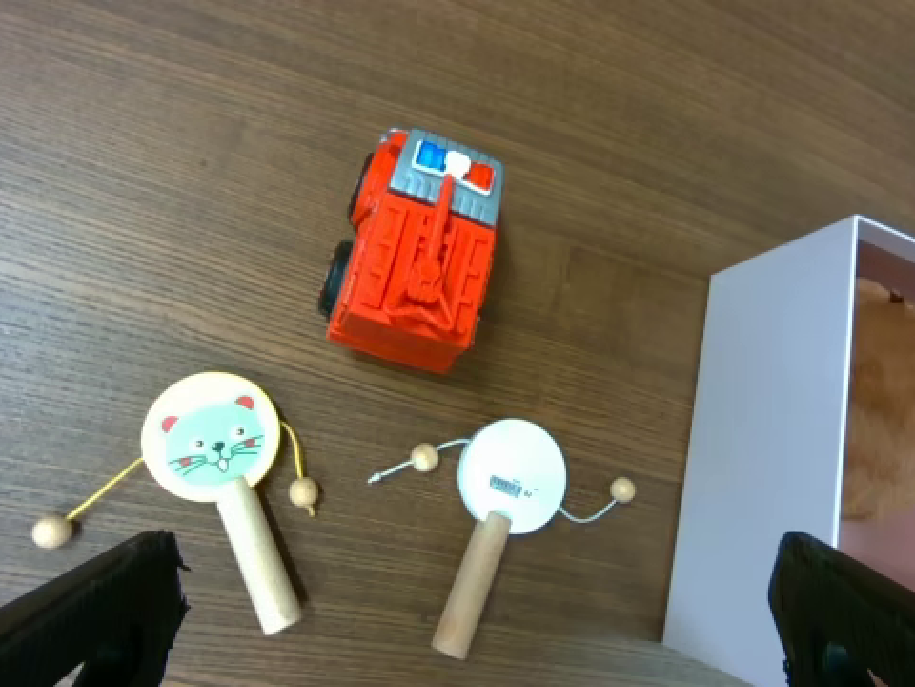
Question: Suppose this photo were printed on window glass so it reads correctly from indoors. Seen from outdoors, is the brown plush toy to the left or right of the white drum rattle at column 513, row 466?
Answer: left

Question: When listing objects in order starting from the image's left edge, does the brown plush toy come before or after the gripper?
Answer: after

